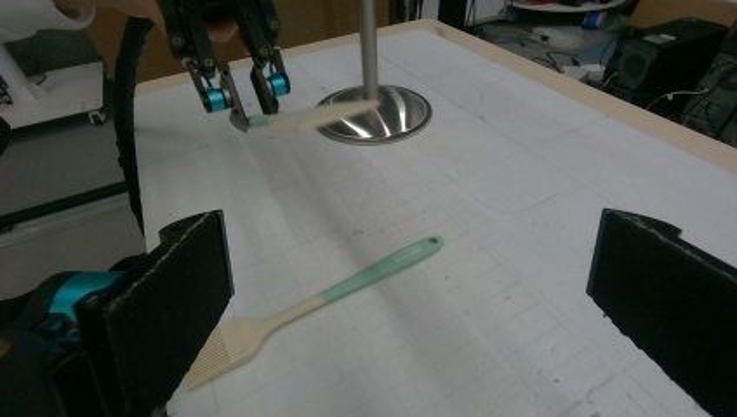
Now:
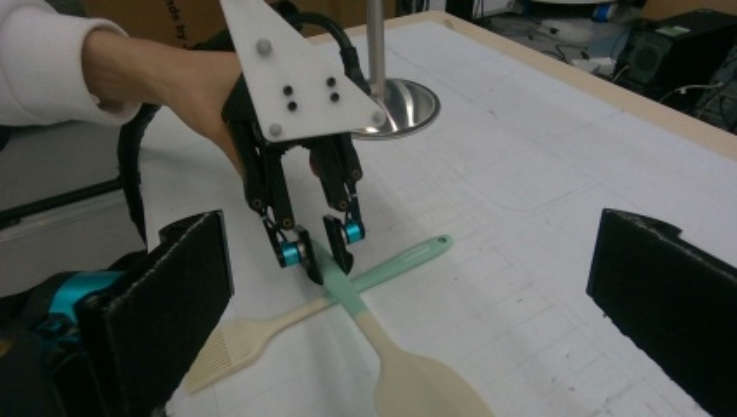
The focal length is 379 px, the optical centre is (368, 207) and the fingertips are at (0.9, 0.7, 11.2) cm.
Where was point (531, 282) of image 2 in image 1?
[518, 280]
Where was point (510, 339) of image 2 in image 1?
[498, 335]
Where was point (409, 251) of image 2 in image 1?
[401, 251]
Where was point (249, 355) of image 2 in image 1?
[246, 352]
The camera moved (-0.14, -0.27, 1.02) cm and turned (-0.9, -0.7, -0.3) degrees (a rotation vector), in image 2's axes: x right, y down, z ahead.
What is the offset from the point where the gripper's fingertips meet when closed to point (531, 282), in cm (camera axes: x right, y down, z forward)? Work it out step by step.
In image 1: (518, 280)
Lens distortion: small
Without the rotation = (518, 280) rotated by (0.9, 0.7, 0.3) degrees = (523, 275)
Shift in x = 523 - 531 = -8 px, too small to triangulate
Depth by eye ≈ 26.5 cm
Right of the camera = (x - centre x) · depth / focal length = (531 - 368) · 26.5 / 379 = 11.4 cm
Down from the camera = (y - centre y) · depth / focal length = (282 - 207) · 26.5 / 379 = 5.2 cm
From the fingertips = (right, down, depth) - fingertips = (11.4, 5.2, 26.5) - (0.9, 0.7, 11.2) = (10.5, 4.5, 15.3) cm
Is that point where the fingertips would close? no
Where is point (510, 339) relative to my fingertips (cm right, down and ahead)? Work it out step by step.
In image 1: (498, 335)
Lens distortion: small
Without the rotation = (498, 335) rotated by (0.9, 0.7, 0.3) degrees = (502, 330)
Shift in y = 330 - 339 = -9 px, too small to triangulate
Depth by eye ≈ 23.5 cm
Right of the camera = (x - centre x) · depth / focal length = (510 - 368) · 23.5 / 379 = 8.8 cm
Down from the camera = (y - centre y) · depth / focal length = (339 - 207) · 23.5 / 379 = 8.2 cm
From the fingertips = (right, down, depth) - fingertips = (8.8, 8.2, 23.5) - (0.9, 0.7, 11.2) = (7.9, 7.5, 12.3) cm
Is that point where the fingertips would close? no
